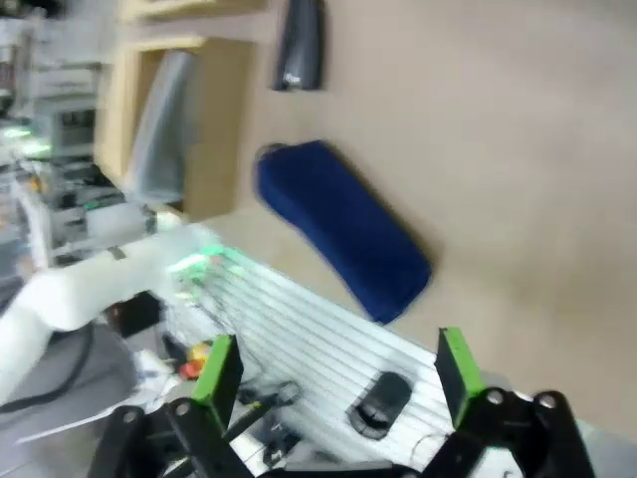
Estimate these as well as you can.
[request] Range to the spot at pixel (x=543, y=21)?
A) 5cm
B) 11cm
C) 23cm
[reply] C)
[request] How much distance separates the camera from the spot at pixel (x=496, y=15)?
A) 25cm
B) 15cm
[reply] A)
[request] So how far away from us is the spot at pixel (x=331, y=435) in this picture?
A) 73cm
B) 124cm
[reply] A)
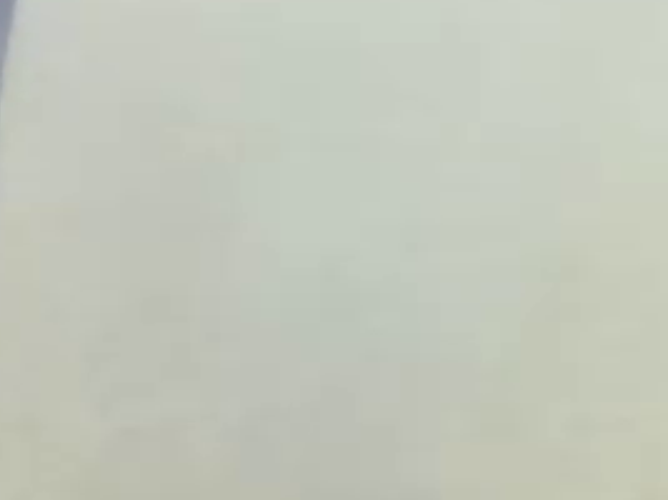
[request] Range to the spot at pixel (x=381, y=473)?
A) 12cm
B) 4cm
C) 7cm
[reply] A)
[request] How much distance separates the camera from the spot at pixel (x=311, y=78)?
A) 7cm
B) 15cm
[reply] B)
[request] So how far away from us is the spot at pixel (x=58, y=76) in this picture?
A) 29cm
B) 14cm
[reply] B)
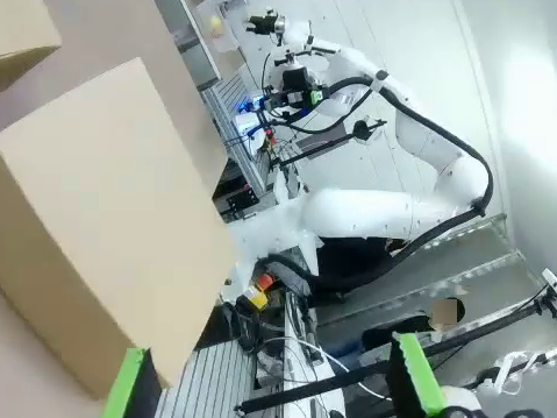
[request] Range to the spot at pixel (x=255, y=144)?
A) 1019cm
B) 485cm
C) 231cm
D) 2140cm
[reply] C)
[request] How much distance separates the camera from the spot at pixel (x=280, y=340)?
A) 88cm
B) 124cm
[reply] B)
[request] So how far away from us is the spot at pixel (x=451, y=250) in this picture?
A) 185cm
B) 406cm
C) 891cm
D) 1955cm
[reply] B)
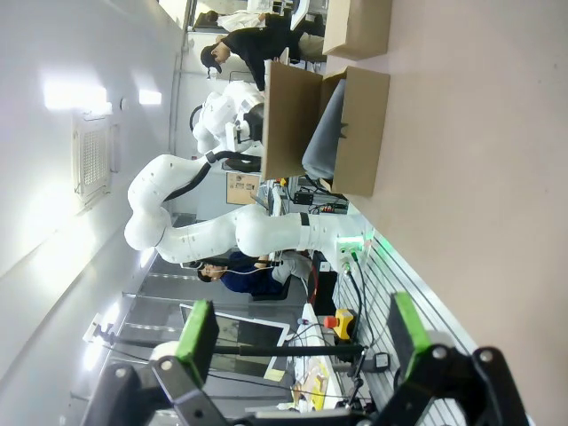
[request] Range to the spot at pixel (x=376, y=398)?
A) 153cm
B) 72cm
[reply] B)
[request] How much distance separates the camera from the spot at pixel (x=41, y=253)?
A) 113cm
B) 193cm
[reply] B)
[request] So how far away from us is the spot at pixel (x=452, y=109) in this picture?
A) 20cm
B) 36cm
[reply] B)
